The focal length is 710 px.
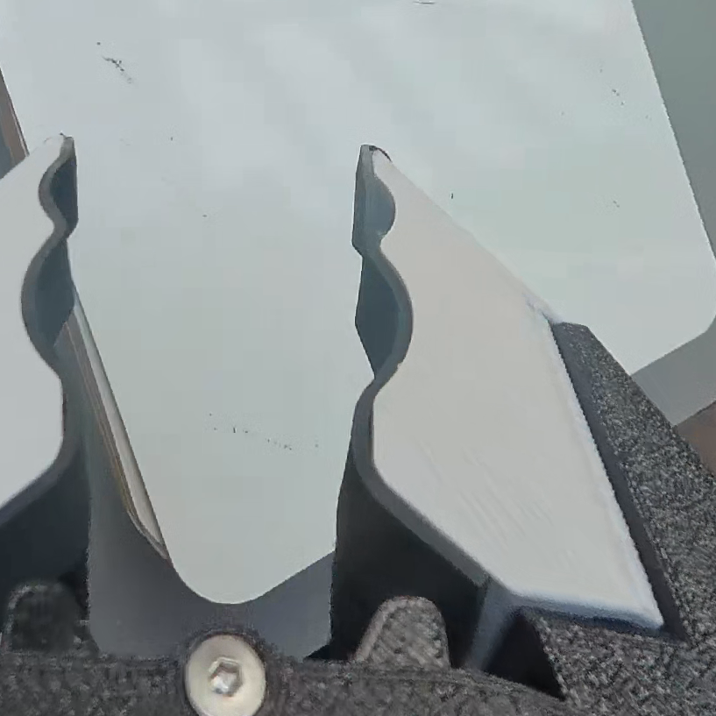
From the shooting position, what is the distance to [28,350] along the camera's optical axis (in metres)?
0.081

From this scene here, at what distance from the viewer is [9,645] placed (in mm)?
58

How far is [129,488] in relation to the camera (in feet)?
0.596

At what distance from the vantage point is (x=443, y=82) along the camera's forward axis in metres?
0.227

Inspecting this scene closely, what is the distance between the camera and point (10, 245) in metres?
0.094

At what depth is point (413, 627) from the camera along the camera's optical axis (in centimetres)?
6.5

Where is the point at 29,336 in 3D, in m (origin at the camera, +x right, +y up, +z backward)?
(-0.042, 0.003, -0.083)

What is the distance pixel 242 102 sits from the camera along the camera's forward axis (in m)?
0.188

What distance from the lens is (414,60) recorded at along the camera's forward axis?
0.220m

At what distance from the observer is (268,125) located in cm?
19.3
